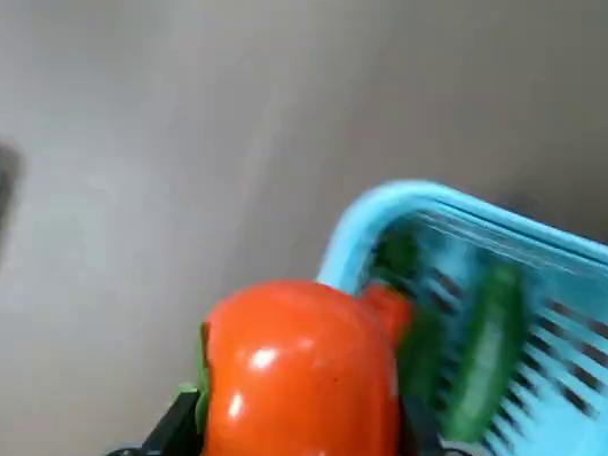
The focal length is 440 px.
### How long would the cucumber at pixel (497,331) be if I held it up to a ruler?
Maybe 152 millimetres.

### I'm wondering how far the slatted light-blue plastic basket at pixel (601,368) is from the tomato at pixel (300,448).
Looks like 250 millimetres.

### What is the depth value of the cucumber at pixel (497,331)?
About 364 millimetres from the camera.

